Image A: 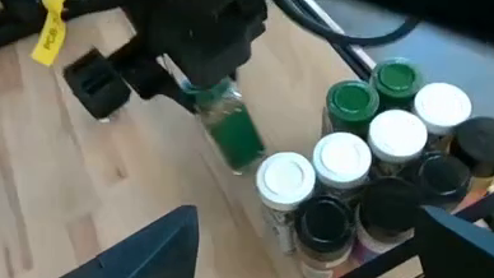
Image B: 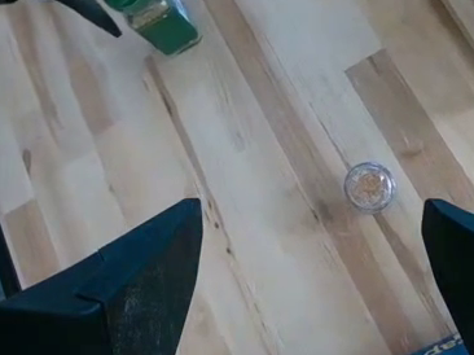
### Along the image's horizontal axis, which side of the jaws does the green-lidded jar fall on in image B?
left

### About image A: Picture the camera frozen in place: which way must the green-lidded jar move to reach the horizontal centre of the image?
left

